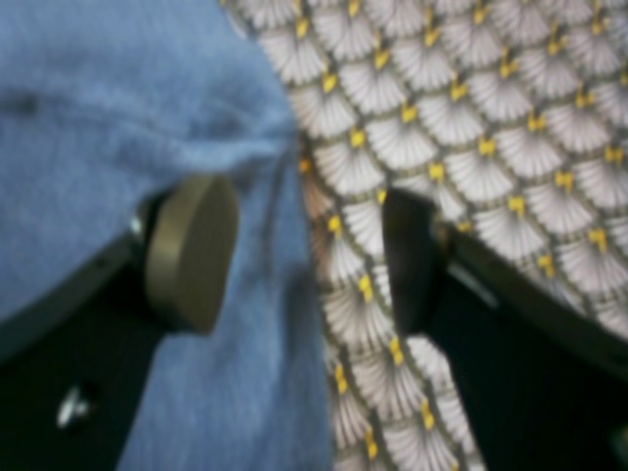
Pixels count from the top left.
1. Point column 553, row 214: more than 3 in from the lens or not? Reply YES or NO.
YES
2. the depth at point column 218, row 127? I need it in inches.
approximately 6 in
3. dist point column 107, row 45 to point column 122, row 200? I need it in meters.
approximately 0.07 m
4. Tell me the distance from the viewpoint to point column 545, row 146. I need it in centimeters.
approximately 17 cm
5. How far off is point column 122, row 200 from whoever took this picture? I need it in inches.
approximately 6 in
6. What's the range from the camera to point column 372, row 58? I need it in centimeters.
approximately 17 cm
